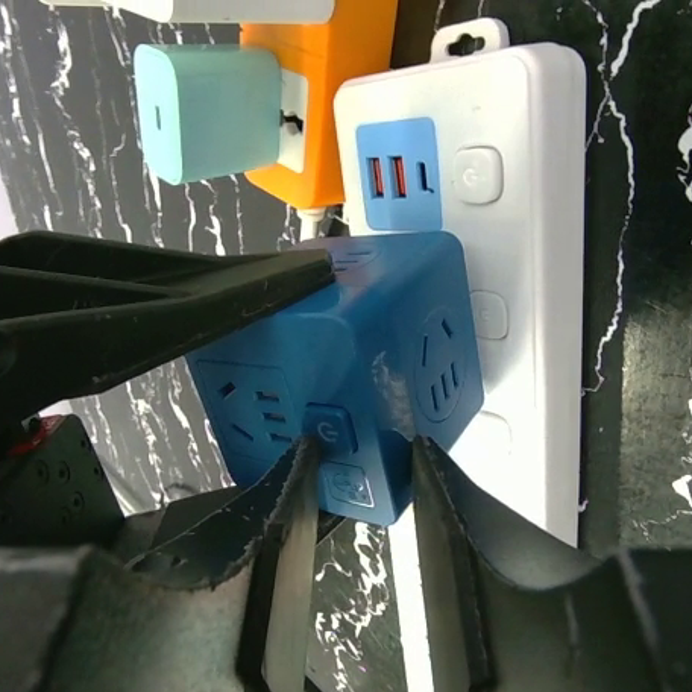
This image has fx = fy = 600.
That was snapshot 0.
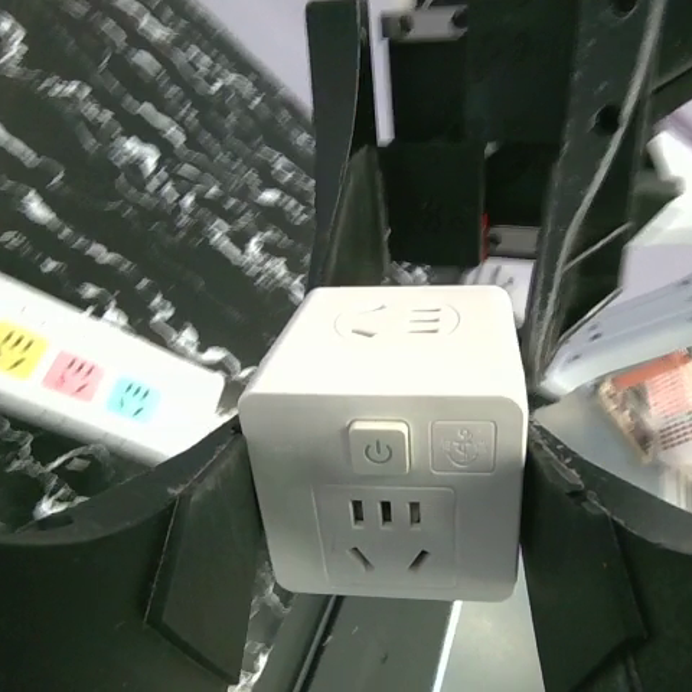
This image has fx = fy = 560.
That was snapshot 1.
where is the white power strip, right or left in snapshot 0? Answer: right
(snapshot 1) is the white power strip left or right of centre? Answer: left
